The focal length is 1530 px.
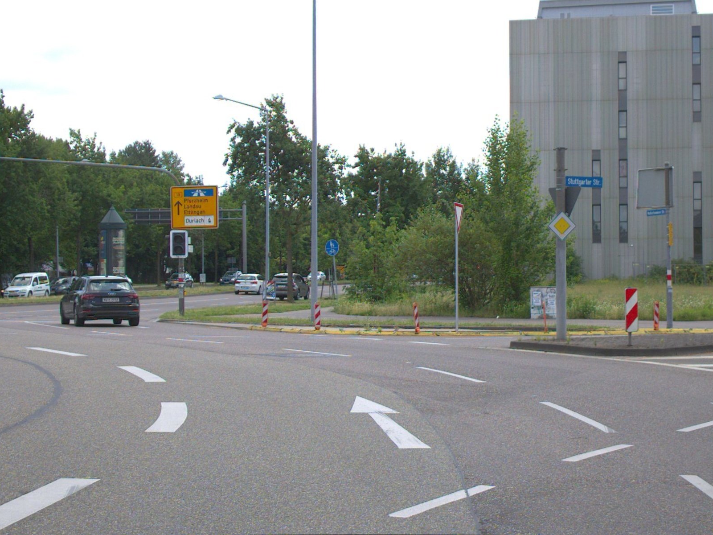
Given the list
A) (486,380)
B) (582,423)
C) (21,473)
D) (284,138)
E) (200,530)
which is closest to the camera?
(200,530)

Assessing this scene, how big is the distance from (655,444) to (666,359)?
12047 mm

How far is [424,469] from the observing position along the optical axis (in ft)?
35.1

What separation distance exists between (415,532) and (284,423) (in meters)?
5.43

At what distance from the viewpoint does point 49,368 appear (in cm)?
2013

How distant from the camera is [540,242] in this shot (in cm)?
4939

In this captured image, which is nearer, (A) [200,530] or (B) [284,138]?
(A) [200,530]

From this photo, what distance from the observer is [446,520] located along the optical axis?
8.53m

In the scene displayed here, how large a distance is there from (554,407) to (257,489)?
6737 millimetres

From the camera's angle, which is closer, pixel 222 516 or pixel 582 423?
pixel 222 516

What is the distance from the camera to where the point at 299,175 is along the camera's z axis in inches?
3047

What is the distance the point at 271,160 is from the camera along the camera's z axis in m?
77.8

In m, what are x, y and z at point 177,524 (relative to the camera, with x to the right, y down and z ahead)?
(-0.97, 1.38, 8.25)

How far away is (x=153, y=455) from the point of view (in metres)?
11.1

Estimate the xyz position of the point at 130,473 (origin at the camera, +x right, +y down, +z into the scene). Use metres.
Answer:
(-1.50, 1.35, 10.12)

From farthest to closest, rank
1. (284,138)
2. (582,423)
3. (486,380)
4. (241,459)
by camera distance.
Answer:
(284,138) → (486,380) → (582,423) → (241,459)

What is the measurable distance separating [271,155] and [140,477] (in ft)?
225

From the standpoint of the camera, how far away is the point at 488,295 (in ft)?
170

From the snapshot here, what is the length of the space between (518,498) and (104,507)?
2.53 meters

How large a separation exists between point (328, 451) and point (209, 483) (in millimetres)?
2015

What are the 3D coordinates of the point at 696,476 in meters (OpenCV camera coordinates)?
(2.36, 1.44, 10.59)

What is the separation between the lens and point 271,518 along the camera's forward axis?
8.52 meters

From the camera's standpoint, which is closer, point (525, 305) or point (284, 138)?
point (525, 305)
